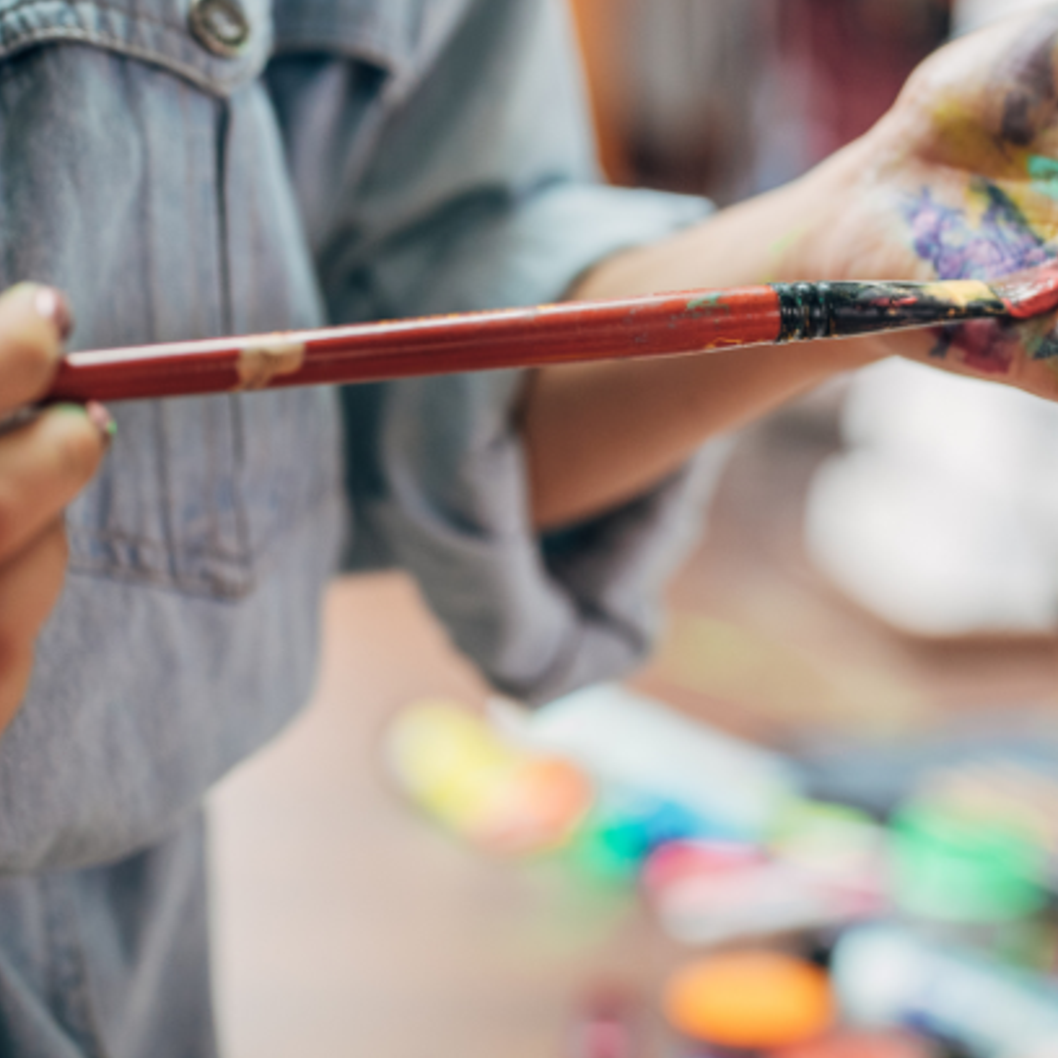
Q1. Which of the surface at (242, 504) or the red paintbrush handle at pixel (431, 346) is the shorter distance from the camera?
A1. The red paintbrush handle at pixel (431, 346).

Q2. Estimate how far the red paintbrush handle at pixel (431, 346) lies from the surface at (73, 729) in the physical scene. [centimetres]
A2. 15.5 centimetres.

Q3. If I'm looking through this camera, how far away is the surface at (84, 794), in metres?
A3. 0.474 metres.

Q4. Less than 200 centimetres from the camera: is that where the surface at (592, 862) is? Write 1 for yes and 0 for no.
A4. 1

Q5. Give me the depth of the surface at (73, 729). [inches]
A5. 18.6 inches.

